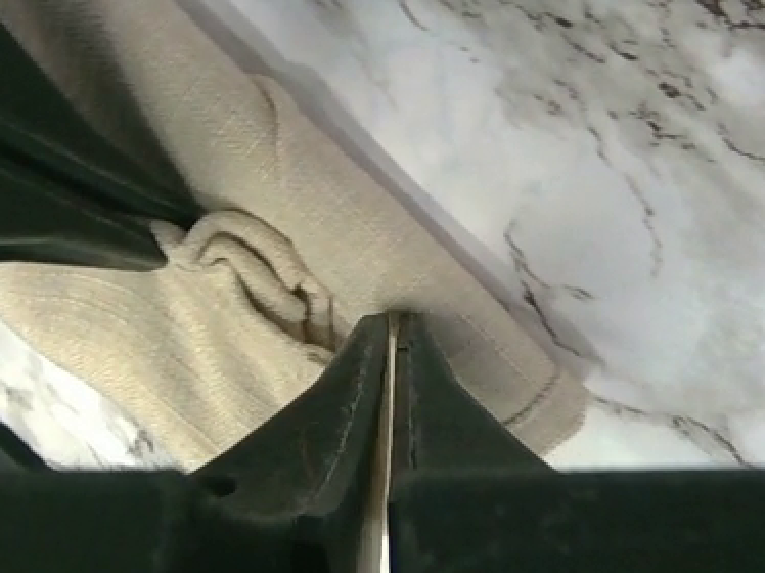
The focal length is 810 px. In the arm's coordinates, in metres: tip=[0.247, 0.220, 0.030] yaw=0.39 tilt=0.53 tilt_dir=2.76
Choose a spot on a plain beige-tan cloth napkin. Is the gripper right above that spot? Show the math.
Plain beige-tan cloth napkin: at (205, 342)
Going straight down, the gripper lands at: (410, 313)
Gap right in the image ≈ -0.045 m
Gap up in the image ≈ -0.014 m
Image right, in the arm's axes = (cos(yaw), sin(yaw)) = (cos(0.39), sin(0.39)) = (0.925, 0.380)
Image up, in the arm's axes = (-sin(yaw), cos(yaw)) = (-0.380, 0.925)
Move = gap right × image right + gap up × image up = -0.045 × (0.925, 0.380) + (-0.014) × (-0.380, 0.925) = (-0.036, -0.030) m
New position = tip + move = (0.247, 0.220) + (-0.036, -0.030) = (0.211, 0.190) m
Length of the move = √((-0.036)² + (-0.030)²) = 0.047 m
Lined up (within 0.02 m)? 0.047 ≥ 0.02, so no
